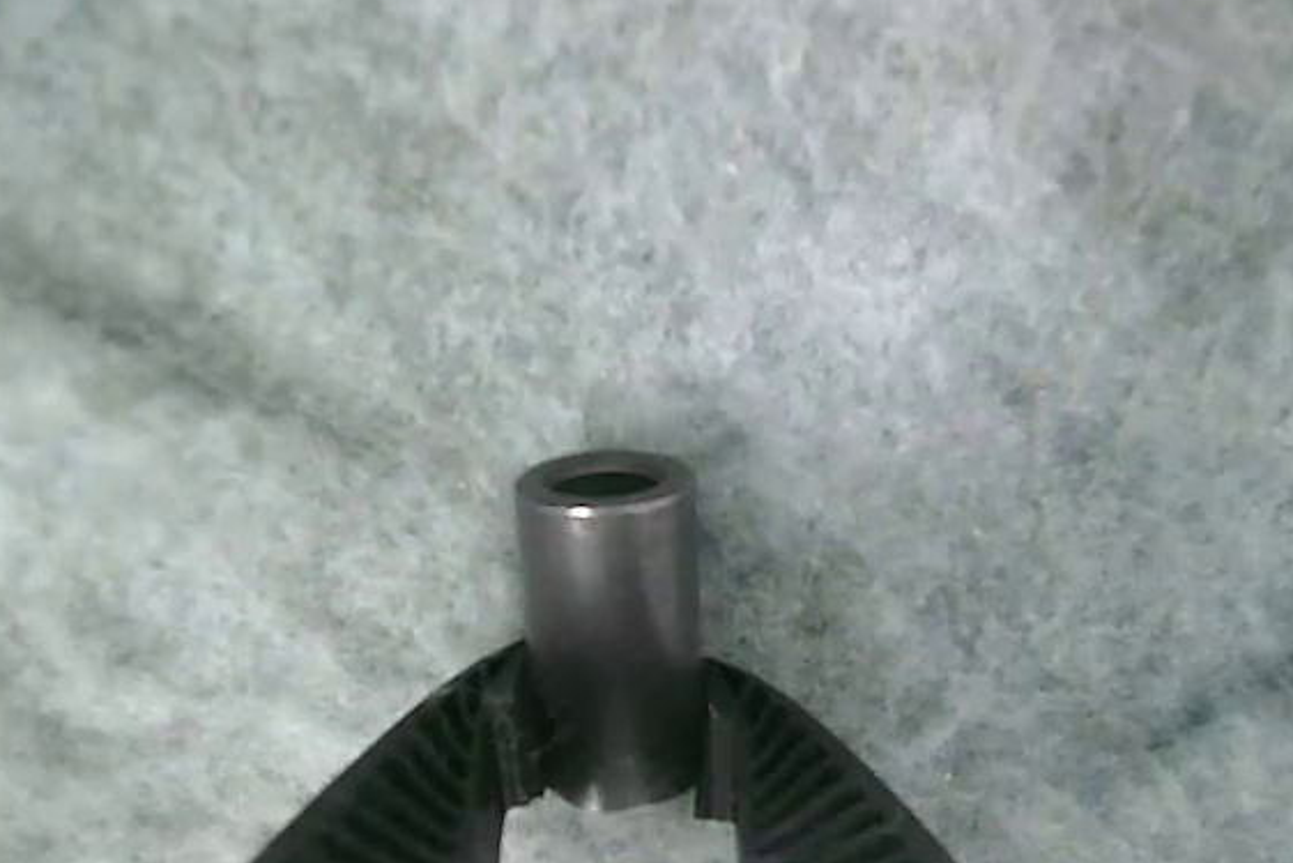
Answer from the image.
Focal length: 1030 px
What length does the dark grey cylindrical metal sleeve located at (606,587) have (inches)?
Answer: I'd guess 1.5 in.
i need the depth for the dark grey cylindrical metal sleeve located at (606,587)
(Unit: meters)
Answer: Depth: 0.102 m.
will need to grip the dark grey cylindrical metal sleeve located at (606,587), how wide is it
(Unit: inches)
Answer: My estimate is 0.7 in.
